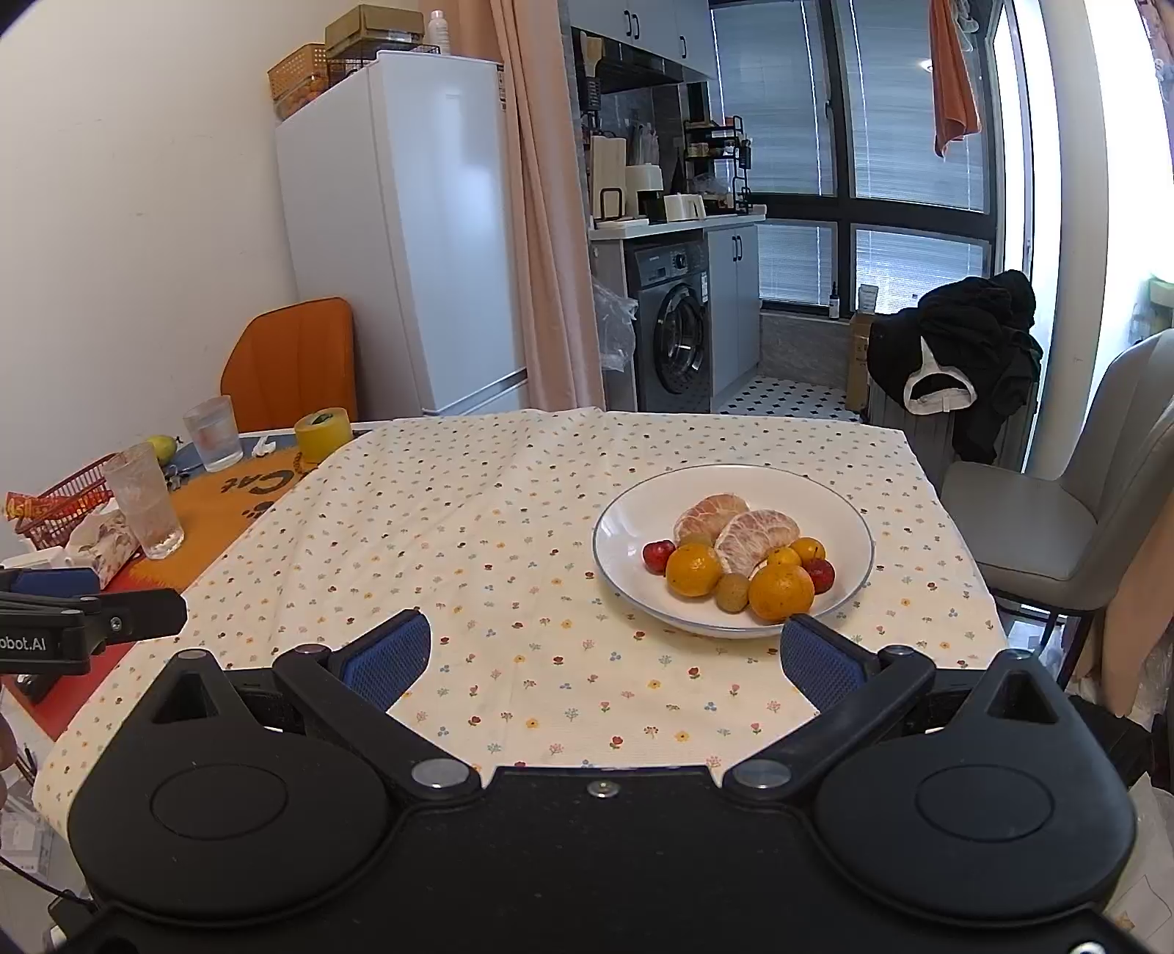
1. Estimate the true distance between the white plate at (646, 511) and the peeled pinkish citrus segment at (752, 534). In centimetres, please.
Approximately 9 centimetres.
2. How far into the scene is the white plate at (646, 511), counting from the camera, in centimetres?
Approximately 45 centimetres.
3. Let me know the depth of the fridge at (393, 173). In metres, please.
Approximately 0.94 metres.
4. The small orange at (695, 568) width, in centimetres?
Approximately 4 centimetres.
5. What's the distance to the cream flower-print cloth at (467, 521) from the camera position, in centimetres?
Approximately 50 centimetres.
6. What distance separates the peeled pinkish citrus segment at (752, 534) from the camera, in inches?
Approximately 16 inches.
